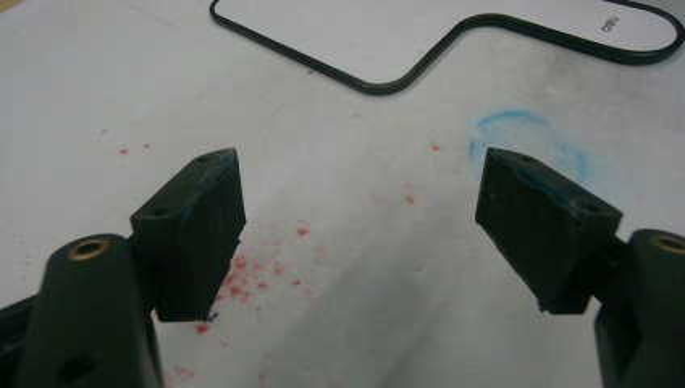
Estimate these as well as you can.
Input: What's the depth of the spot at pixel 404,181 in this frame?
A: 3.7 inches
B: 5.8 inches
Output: B
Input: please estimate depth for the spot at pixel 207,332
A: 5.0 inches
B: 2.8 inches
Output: A
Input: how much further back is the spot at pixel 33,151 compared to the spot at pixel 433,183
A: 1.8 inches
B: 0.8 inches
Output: A
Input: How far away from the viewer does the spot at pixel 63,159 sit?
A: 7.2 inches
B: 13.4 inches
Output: A
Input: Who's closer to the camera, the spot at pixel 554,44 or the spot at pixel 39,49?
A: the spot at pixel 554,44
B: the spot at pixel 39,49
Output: A
